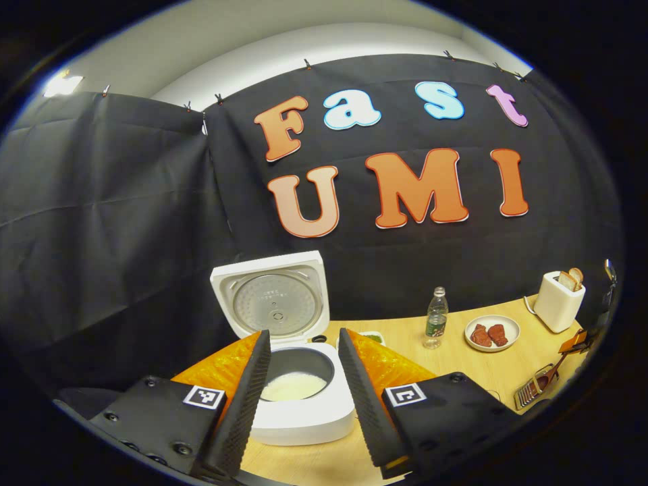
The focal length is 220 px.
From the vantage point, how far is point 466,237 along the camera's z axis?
2.218ft

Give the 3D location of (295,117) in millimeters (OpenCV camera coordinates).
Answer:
(-105, -624, 788)

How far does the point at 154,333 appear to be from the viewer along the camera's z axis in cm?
52.2

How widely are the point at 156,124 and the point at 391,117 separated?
1.03m

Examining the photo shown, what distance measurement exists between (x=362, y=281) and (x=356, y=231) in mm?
228

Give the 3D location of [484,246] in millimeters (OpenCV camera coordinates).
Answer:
(609, 10, 651)

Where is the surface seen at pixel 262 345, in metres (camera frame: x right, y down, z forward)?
(-0.037, 0.073, 0.117)

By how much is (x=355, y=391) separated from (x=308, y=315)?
407mm

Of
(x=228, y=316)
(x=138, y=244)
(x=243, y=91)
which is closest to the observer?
(x=228, y=316)

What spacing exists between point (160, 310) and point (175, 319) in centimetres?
7.8

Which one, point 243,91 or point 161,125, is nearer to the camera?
point 161,125

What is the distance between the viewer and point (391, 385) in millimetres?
74

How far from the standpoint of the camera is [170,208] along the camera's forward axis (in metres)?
0.69

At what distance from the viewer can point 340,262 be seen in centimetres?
87.2

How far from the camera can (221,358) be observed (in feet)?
0.31

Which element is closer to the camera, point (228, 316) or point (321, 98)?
point (228, 316)

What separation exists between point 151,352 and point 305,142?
3.634 ft

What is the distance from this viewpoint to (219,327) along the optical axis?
82.4 cm

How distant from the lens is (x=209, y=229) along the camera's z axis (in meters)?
0.89

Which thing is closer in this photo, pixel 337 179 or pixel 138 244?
pixel 138 244

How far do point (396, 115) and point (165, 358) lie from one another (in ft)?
4.43

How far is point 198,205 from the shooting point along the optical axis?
0.84 meters

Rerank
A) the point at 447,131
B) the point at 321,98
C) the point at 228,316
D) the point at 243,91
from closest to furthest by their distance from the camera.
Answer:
the point at 228,316
the point at 447,131
the point at 321,98
the point at 243,91
